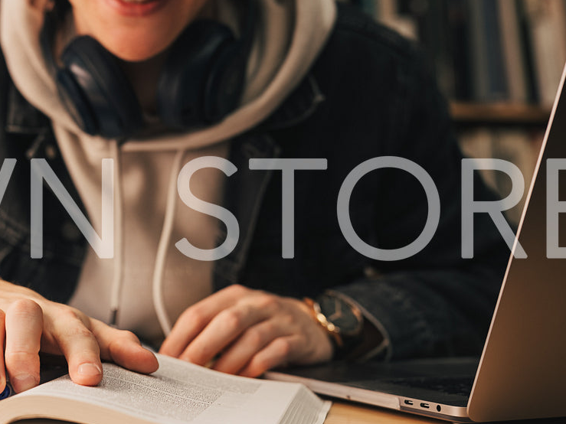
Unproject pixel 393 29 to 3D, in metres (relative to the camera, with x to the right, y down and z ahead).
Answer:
(0.16, -0.28, 1.36)

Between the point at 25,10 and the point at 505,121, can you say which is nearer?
the point at 25,10

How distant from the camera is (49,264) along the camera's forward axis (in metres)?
1.14

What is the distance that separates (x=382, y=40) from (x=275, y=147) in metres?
0.26

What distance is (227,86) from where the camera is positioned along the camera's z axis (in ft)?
3.65

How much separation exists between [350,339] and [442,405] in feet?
0.99

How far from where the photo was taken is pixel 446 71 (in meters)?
2.23

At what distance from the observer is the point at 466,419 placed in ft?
2.02

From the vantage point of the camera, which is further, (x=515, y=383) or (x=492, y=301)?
(x=492, y=301)

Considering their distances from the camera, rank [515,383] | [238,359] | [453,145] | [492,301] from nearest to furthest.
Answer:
[515,383] → [238,359] → [492,301] → [453,145]

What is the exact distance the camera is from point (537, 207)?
0.51m

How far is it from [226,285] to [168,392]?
61 cm

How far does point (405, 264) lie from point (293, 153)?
219mm

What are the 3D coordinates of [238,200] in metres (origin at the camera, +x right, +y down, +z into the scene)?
(-0.06, -0.02, 1.21)

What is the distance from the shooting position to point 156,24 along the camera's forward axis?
1054mm

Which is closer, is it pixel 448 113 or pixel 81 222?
pixel 81 222

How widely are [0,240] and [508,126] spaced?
159 centimetres

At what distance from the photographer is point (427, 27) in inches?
88.2

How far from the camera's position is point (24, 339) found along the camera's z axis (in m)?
0.57

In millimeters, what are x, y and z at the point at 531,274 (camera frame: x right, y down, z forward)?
(146, 37, 541)

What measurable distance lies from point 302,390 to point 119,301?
19.2 inches

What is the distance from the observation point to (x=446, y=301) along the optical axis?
3.38 ft

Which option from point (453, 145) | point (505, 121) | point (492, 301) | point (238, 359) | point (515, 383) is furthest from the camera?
point (505, 121)
